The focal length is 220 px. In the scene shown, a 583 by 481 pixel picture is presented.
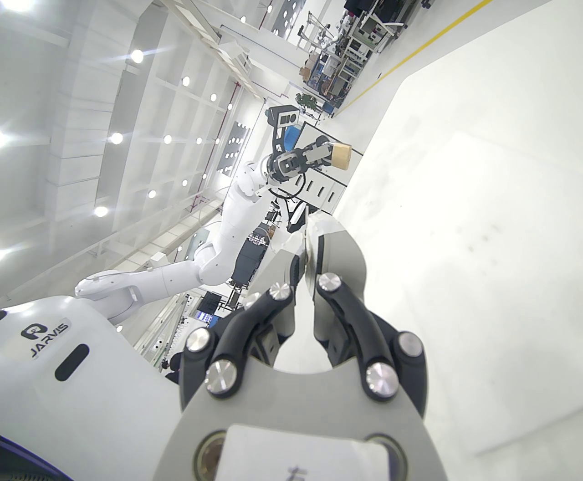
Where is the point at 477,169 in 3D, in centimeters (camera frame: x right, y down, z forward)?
(23.6, -7.6, 26.2)

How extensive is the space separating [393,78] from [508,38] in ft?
11.48

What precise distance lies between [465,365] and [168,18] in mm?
5191

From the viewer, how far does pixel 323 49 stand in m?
5.16

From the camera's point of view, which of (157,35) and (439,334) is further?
(157,35)

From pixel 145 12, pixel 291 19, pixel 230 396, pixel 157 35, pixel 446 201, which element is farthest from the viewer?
pixel 291 19

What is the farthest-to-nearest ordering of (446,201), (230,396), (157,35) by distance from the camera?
(157,35)
(446,201)
(230,396)

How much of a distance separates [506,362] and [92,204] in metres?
5.02

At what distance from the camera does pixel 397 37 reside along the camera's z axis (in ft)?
12.06

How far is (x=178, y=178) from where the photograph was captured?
18.296 feet

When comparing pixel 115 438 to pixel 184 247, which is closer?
pixel 115 438

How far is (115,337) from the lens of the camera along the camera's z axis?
1.411 feet

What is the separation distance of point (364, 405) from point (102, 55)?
436.3 cm

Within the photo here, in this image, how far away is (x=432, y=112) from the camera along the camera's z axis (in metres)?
0.41

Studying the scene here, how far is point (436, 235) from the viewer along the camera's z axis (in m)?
0.28

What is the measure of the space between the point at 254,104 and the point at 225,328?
23.774ft

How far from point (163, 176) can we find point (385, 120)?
5509mm

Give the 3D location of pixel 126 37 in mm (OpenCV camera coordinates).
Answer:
(-2323, -2743, 2832)

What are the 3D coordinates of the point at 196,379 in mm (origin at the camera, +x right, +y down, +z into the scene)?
(-28, 44, 62)

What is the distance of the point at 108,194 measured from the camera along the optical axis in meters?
3.85

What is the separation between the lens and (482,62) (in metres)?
0.32

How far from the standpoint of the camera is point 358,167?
0.67 metres

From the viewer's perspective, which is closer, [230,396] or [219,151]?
[230,396]
